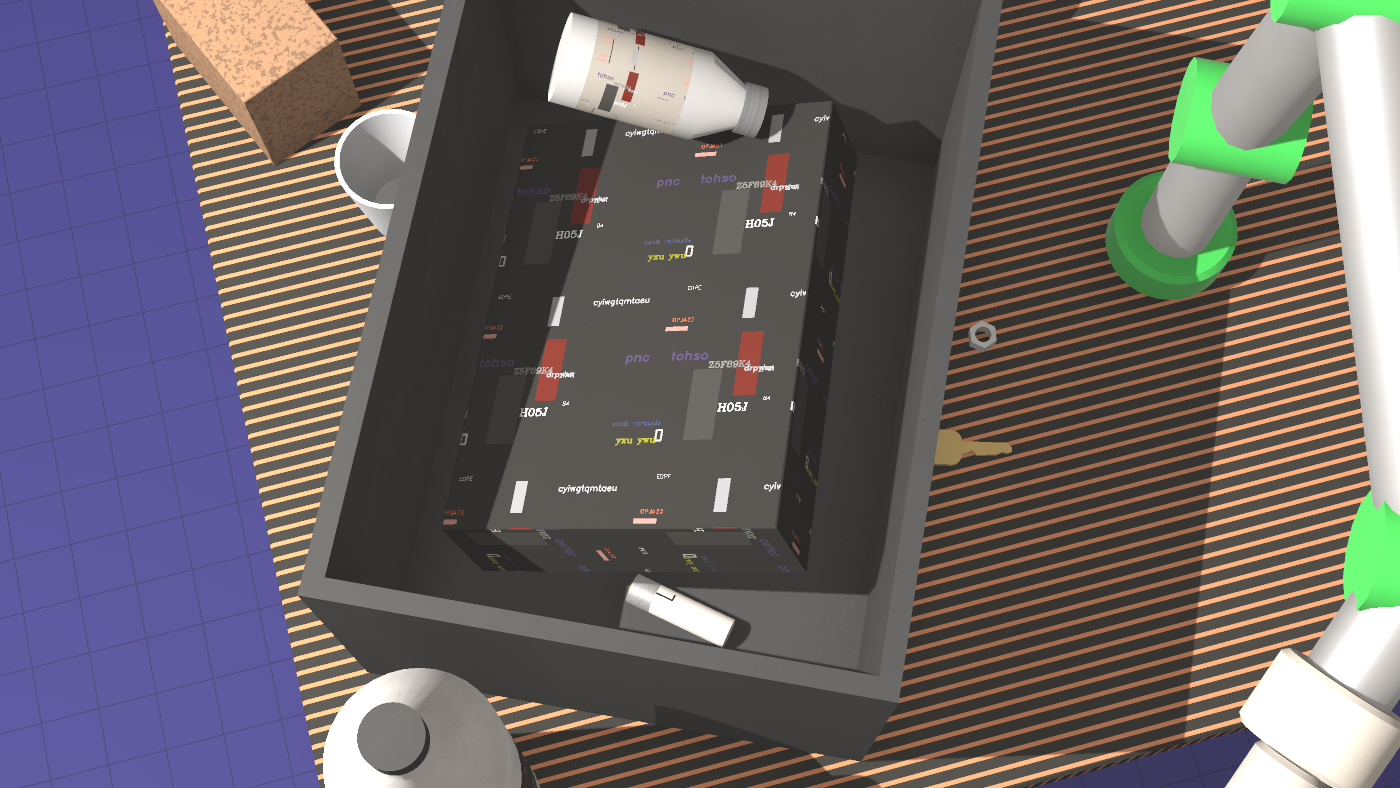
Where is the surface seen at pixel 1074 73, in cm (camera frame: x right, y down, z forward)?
(24.9, -21.3, 130.0)

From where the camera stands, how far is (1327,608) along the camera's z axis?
118.9cm

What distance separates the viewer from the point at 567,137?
119.4 cm

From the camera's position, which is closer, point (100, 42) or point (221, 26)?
point (221, 26)

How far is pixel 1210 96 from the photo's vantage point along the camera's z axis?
106.1 cm

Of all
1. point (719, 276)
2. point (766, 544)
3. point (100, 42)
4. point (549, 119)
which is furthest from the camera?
point (100, 42)

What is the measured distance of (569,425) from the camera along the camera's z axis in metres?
1.091

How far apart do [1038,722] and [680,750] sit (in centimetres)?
21.4

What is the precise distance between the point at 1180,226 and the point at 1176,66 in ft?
0.559

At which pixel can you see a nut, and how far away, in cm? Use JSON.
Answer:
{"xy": [985, 329], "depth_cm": 123.9}

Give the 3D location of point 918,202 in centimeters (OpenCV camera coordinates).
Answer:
(14.2, -12.4, 126.8)

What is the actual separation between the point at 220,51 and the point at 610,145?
0.814 ft

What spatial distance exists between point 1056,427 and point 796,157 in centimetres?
24.8

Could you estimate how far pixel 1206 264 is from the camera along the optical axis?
1.221m

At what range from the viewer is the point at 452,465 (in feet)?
3.976

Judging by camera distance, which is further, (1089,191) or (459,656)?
(1089,191)

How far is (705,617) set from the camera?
1.165 metres

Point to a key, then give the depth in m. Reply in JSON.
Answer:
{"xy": [958, 448], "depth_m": 1.216}

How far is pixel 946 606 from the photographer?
1.189 m
